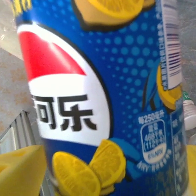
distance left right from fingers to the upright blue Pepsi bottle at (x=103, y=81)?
4 mm left.
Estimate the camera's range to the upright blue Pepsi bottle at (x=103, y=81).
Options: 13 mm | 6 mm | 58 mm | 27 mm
58 mm
